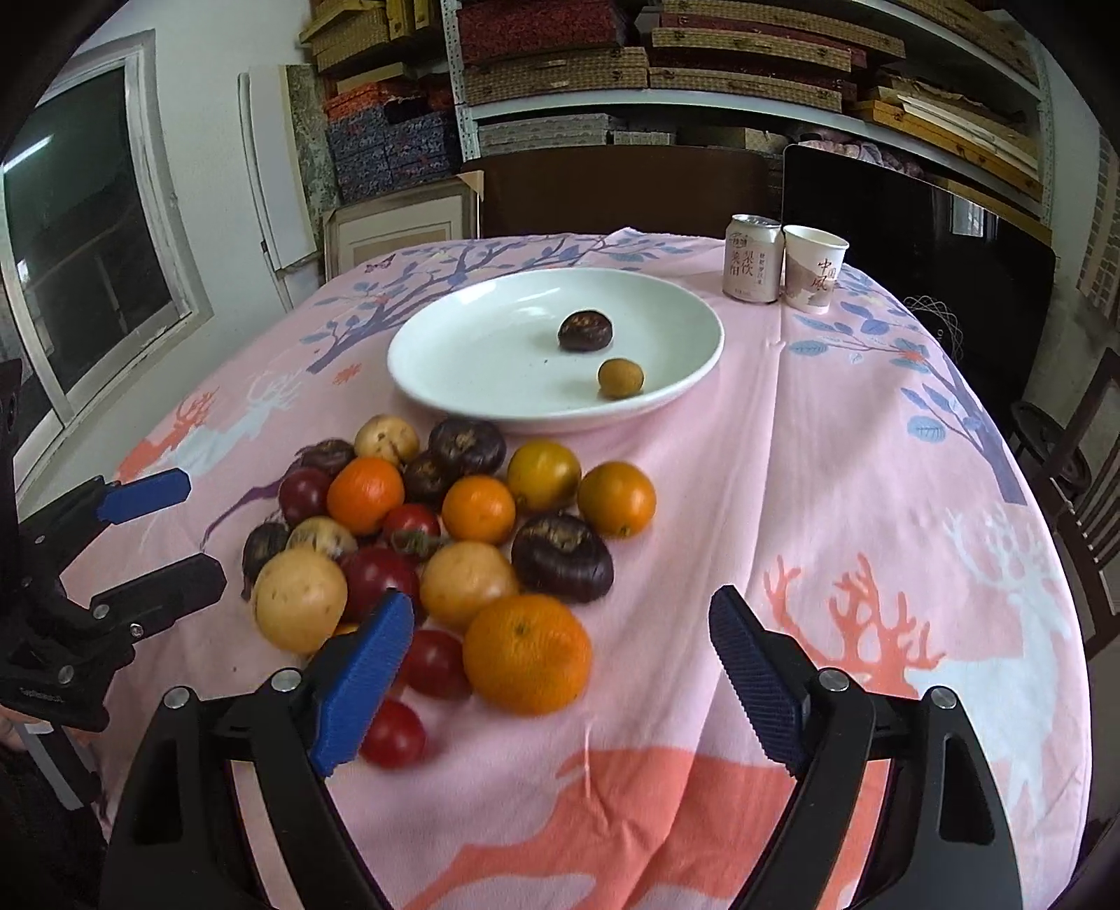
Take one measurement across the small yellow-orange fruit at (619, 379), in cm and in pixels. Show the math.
Real span ≈ 3.0 cm
Edges: (598, 379), (644, 379)
Span in the image = 644 - 598 = 46 px
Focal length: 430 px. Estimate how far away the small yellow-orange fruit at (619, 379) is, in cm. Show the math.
Distance = focal length * real span / span in the image = 430 * 3.0 / 46 = 28.0 cm
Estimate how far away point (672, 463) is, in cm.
24.2
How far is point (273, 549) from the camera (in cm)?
19.6
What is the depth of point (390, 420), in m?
0.248
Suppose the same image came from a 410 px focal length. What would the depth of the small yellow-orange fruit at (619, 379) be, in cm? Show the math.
Distance = focal length * real span / span in the image = 410 * 3.0 / 46 = 26.7 cm
